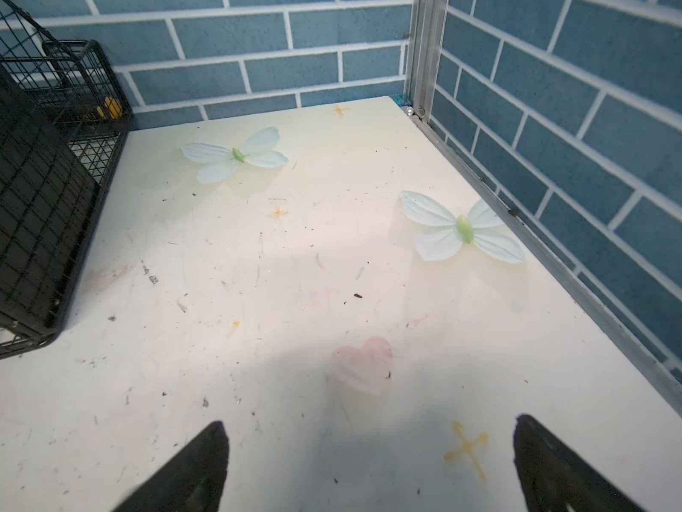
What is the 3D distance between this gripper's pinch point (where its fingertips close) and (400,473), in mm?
68

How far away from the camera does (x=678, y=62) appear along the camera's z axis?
170mm

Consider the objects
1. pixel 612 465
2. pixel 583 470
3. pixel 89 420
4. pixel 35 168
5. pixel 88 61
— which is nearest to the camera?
pixel 583 470

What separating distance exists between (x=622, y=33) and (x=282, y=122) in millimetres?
324

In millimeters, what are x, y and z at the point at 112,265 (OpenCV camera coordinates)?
(-169, 7, 233)

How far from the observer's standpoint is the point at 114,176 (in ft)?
1.008

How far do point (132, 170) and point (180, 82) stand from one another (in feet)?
0.455

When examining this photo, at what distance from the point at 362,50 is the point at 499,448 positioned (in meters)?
0.453

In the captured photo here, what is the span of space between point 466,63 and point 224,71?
11.88 inches

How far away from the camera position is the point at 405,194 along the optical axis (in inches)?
10.90

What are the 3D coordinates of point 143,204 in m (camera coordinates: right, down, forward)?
(-0.175, -0.042, 0.278)

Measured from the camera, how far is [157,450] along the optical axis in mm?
151

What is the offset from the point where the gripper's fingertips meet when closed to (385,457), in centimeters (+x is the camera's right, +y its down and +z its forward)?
(1.5, 4.2, 5.0)

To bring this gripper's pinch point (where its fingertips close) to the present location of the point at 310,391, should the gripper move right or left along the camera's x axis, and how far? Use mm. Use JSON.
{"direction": "left", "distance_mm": 24}

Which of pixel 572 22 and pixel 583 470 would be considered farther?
pixel 572 22

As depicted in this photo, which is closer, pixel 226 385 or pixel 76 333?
pixel 226 385

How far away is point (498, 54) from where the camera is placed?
0.303 metres

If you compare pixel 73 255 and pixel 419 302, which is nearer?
pixel 419 302

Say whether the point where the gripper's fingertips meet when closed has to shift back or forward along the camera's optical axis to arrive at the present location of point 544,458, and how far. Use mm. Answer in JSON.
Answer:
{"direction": "back", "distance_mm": 23}

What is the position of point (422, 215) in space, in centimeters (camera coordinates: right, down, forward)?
(7.6, -3.4, 25.7)

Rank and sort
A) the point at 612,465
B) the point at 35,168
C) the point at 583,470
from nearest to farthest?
1. the point at 583,470
2. the point at 612,465
3. the point at 35,168

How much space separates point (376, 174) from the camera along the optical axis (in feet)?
0.979

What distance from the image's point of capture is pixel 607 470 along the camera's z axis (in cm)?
13.0

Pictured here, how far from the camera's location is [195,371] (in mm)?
177

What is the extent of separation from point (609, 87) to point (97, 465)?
0.396 meters

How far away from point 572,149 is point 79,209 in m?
0.418

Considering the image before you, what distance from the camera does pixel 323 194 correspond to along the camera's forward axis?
28.0cm
